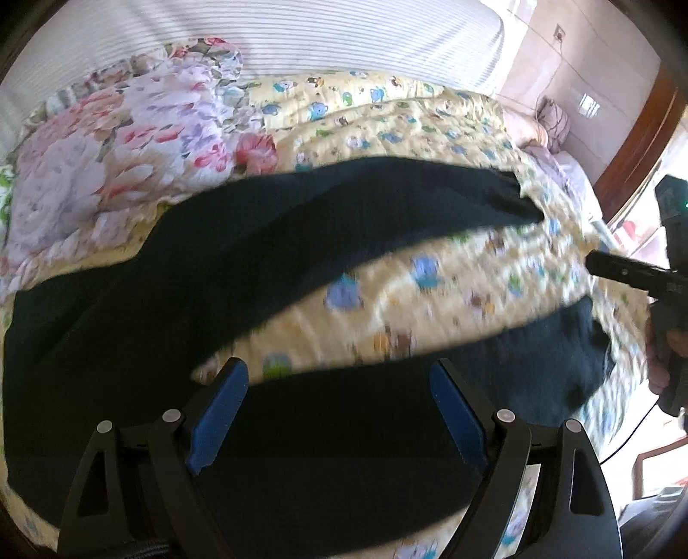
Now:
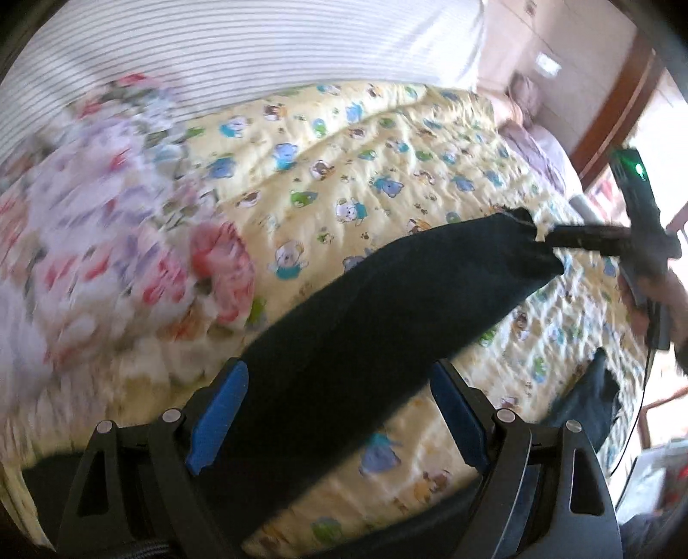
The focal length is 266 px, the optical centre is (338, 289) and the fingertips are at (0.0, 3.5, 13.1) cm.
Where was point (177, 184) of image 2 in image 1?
[236, 110]
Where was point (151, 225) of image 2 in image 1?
[214, 123]
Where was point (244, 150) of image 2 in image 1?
[288, 102]
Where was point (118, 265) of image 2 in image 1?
[185, 138]
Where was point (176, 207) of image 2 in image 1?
[233, 122]
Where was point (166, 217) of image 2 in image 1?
[225, 126]
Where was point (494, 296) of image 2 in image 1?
[469, 211]
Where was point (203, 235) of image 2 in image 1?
[248, 140]
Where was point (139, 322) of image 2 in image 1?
[185, 177]
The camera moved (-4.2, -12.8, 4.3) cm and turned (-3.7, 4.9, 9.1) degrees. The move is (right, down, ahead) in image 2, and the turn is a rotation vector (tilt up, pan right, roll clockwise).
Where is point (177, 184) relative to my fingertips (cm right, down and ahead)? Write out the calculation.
Same point in image 1: (236, 110)
Lens distortion: too large to triangulate
Depth ≈ 20.3 cm
Right of the camera ≈ -15.2 cm
Down from the camera ≈ -9.9 cm
From the fingertips = (right, down, depth) − fingertips = (-15.2, -9.9, 20.3) − (0.0, 3.5, 13.1) = (-15.2, -13.4, 7.2) cm
Between the fingers? no
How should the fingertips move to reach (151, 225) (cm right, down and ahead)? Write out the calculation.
Same point in image 1: (214, 123)
Lens distortion: too large to triangulate
Depth ≈ 17.0 cm
Right of the camera ≈ -15.0 cm
Down from the camera ≈ -5.1 cm
From the fingertips = (right, down, depth) − fingertips = (-15.0, -5.1, 17.0) − (0.0, 3.5, 13.1) = (-15.0, -8.6, 3.9) cm
Between the fingers? no
